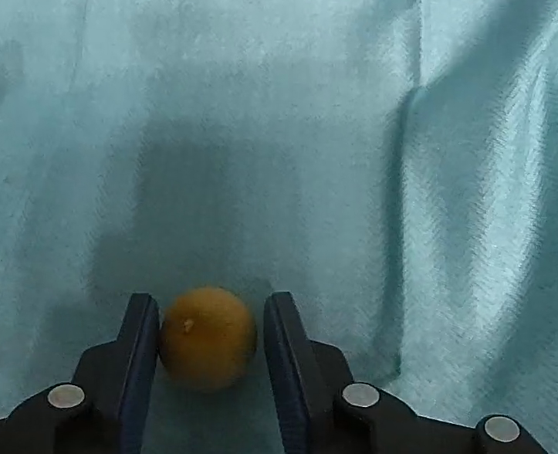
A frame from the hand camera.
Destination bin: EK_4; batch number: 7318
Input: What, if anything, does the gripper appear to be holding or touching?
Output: A round, orange-yellow object resembling a fruit is between its fingers, although firm contact cannot be confirmed.
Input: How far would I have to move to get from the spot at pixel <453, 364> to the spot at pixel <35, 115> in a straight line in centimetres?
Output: 17.0 centimeters.
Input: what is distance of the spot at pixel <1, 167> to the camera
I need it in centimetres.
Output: 15.6 centimeters.
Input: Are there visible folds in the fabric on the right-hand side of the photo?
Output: Yes, there are.
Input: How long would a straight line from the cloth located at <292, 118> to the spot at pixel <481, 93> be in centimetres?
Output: 6.3 centimeters.
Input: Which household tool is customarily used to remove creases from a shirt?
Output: A clothes iron
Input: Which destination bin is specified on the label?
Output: EK_4
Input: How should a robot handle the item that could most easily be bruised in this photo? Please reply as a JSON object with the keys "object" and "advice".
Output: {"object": "round, fruit-like item", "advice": "Grip it gently and evenly on both sides, and avoid squeezing or dropping it."}
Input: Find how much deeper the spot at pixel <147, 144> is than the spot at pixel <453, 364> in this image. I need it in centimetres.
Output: 3.4 centimeters.
